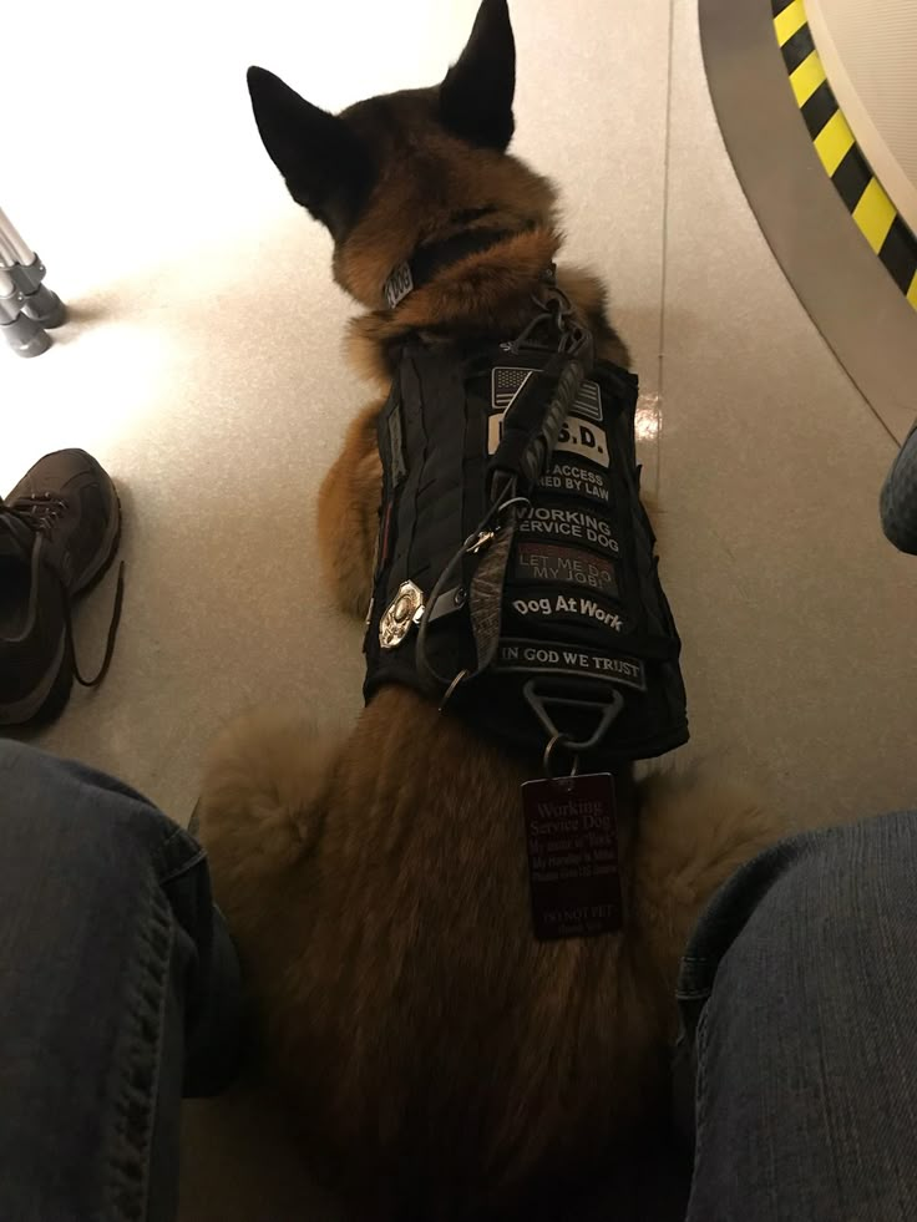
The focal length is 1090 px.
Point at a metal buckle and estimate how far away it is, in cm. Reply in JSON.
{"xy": [572, 704], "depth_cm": 69.2}
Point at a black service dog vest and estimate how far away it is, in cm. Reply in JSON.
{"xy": [543, 572], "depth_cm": 71.9}
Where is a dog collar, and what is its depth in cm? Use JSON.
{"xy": [439, 260], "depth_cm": 89.7}
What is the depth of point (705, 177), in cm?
125.4
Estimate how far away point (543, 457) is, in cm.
75.6
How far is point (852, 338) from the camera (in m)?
1.15
